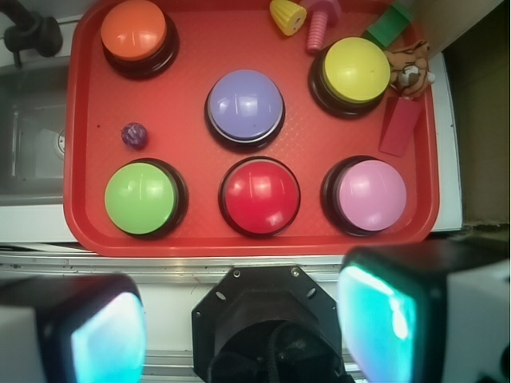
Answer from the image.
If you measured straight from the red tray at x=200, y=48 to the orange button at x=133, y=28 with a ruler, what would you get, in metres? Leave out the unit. 0.074
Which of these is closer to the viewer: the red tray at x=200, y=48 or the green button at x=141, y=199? green button
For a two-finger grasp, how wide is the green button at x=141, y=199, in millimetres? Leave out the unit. 69
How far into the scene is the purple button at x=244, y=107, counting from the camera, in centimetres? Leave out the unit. 25.7
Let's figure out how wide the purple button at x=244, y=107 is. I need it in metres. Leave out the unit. 0.075
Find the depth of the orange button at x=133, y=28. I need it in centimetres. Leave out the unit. 25.8
